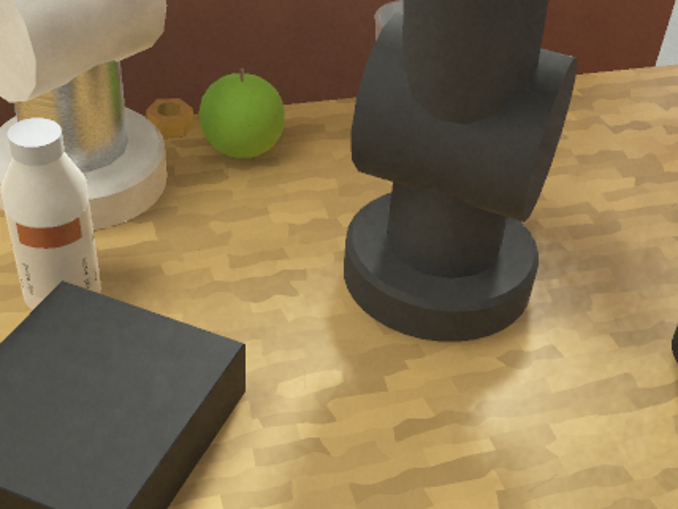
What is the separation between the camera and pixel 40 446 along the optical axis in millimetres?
506

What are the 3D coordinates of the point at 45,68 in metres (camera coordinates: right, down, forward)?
(-0.180, -0.113, 0.619)

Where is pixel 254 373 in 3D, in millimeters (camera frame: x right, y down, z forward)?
(-53, 74, 613)

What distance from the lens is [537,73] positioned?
55.7 cm

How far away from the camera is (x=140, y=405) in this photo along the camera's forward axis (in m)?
0.53

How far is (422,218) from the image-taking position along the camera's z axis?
0.62m

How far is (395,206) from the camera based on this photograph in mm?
638

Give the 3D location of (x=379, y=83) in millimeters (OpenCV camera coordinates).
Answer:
(23, -98, 573)

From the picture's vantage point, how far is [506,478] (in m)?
0.56

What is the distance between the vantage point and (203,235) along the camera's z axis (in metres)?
0.71

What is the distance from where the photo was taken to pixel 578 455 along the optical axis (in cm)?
57.8

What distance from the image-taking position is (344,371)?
2.031ft
